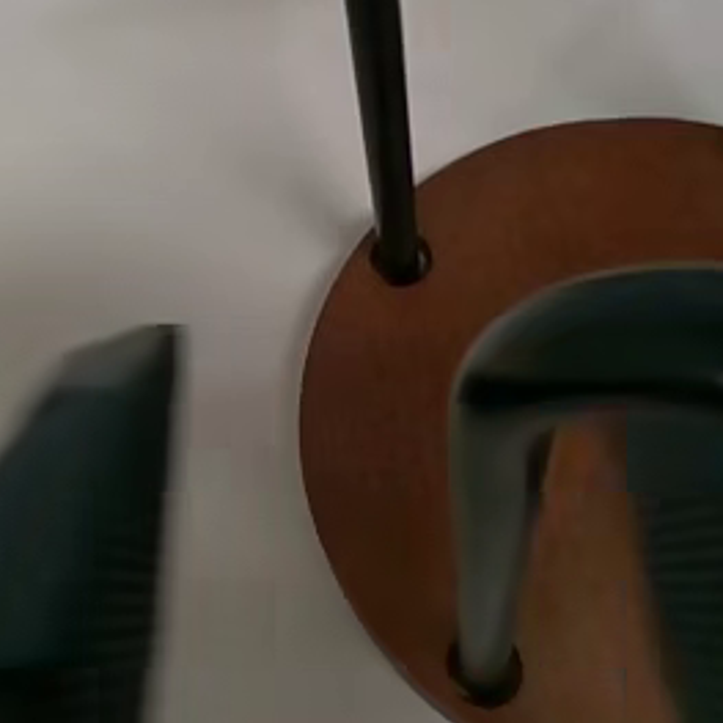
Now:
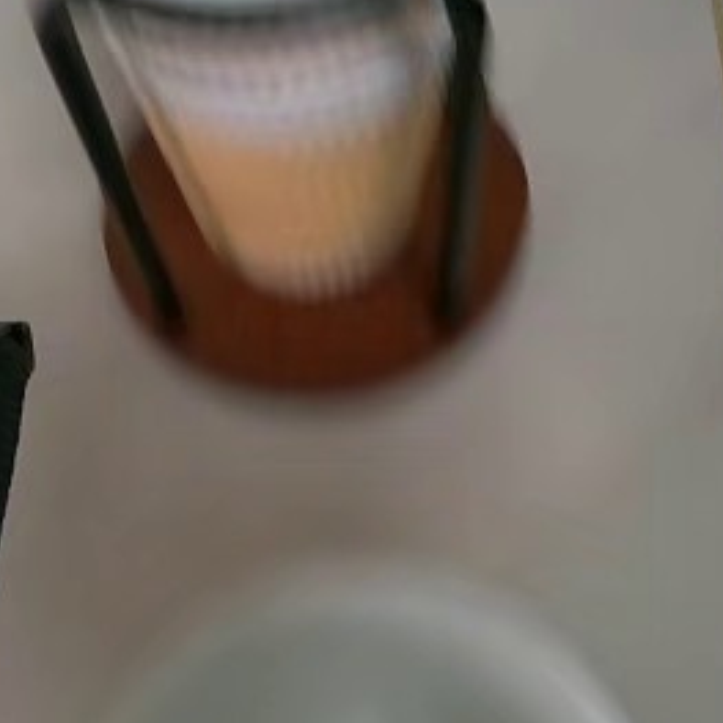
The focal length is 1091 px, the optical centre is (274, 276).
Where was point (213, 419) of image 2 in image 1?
out of view
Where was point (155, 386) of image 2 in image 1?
out of view
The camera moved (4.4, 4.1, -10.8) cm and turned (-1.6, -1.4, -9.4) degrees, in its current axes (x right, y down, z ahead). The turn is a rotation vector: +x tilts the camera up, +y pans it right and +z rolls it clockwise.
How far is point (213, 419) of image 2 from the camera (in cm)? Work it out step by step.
Same point in image 1: out of view, so can't triangulate
Estimated depth ≈ 26.0 cm
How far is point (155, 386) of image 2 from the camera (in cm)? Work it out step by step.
Same point in image 1: out of view, so can't triangulate
Estimated depth ≈ 26.5 cm
